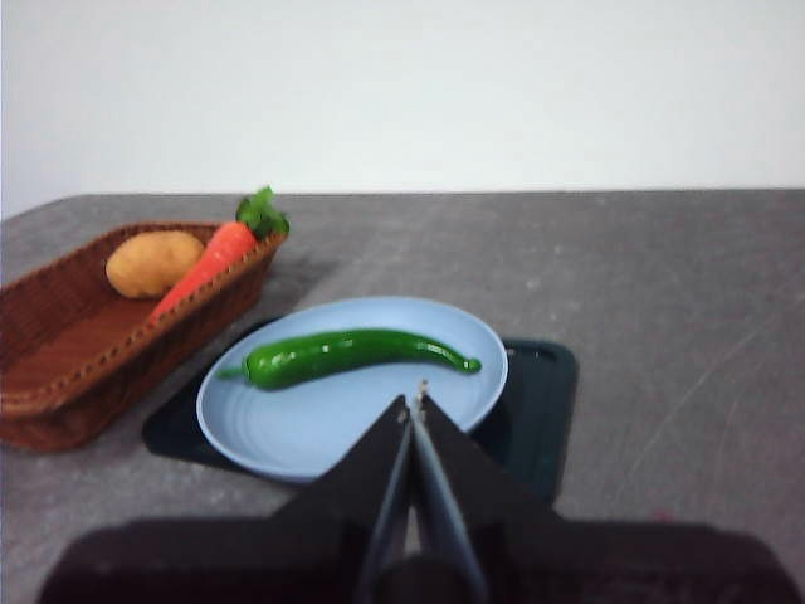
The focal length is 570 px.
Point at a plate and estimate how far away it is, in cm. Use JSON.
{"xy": [292, 433], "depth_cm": 35.8}
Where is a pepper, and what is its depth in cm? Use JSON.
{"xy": [283, 364], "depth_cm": 38.8}
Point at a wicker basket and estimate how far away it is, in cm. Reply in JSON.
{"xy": [48, 405], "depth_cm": 31.7}
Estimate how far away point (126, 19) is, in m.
0.789
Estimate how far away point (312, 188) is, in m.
0.838
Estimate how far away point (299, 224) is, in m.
0.726
